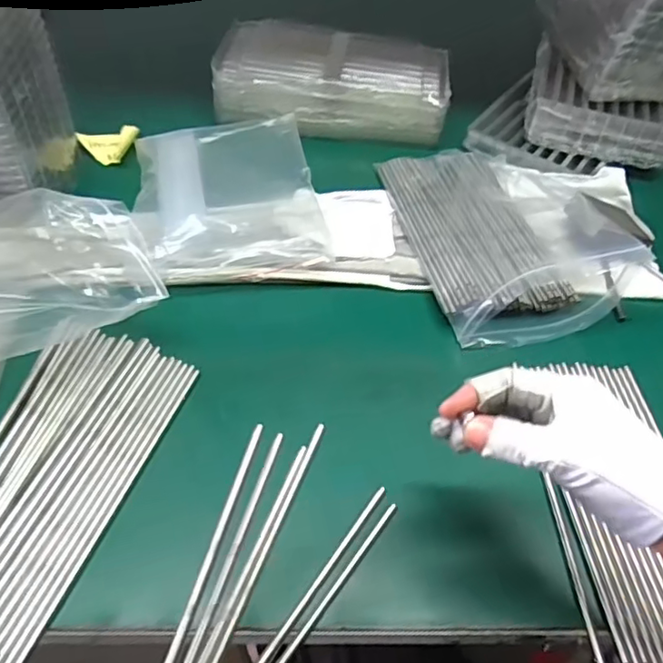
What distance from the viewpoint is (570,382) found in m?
0.326

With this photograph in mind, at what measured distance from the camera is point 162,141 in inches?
26.90

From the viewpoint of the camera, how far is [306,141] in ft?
2.517

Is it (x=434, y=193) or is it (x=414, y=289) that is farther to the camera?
(x=434, y=193)

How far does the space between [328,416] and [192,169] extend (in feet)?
1.042

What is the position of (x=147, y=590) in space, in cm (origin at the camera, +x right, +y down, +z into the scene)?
(-11.7, 16.5, 38.6)

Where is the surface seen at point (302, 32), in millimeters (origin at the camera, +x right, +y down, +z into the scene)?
(-36, -380, 769)

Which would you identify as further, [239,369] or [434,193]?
[434,193]

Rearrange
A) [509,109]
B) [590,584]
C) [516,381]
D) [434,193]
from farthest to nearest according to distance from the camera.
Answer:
[509,109], [434,193], [590,584], [516,381]

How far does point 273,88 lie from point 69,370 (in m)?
0.410

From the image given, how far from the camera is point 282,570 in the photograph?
425 millimetres

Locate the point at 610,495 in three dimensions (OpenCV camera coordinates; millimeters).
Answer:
(138, 81, 299)

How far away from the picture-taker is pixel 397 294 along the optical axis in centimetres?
57.9

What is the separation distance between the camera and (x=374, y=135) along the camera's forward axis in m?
0.749

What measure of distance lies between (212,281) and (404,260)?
0.606 ft

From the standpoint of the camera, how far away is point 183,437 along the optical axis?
18.20 inches

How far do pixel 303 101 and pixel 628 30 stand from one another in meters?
0.357

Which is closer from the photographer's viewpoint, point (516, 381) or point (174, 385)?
point (516, 381)

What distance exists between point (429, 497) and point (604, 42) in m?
0.539

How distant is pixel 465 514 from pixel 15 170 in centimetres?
47.9

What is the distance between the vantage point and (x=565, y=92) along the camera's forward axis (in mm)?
721

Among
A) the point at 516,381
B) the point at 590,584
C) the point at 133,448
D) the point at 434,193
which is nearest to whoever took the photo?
the point at 516,381

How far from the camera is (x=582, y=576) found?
40.5 cm
